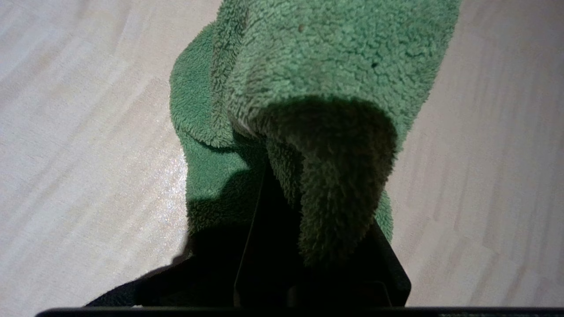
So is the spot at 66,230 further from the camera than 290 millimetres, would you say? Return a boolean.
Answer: false
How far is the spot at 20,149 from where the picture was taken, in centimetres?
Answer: Around 14.1 centimetres.
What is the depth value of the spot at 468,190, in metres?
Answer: Its depth is about 0.174 metres.
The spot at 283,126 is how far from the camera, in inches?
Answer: 2.8 inches.
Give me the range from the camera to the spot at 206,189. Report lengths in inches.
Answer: Close to 5.1 inches.
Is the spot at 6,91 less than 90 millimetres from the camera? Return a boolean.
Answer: false
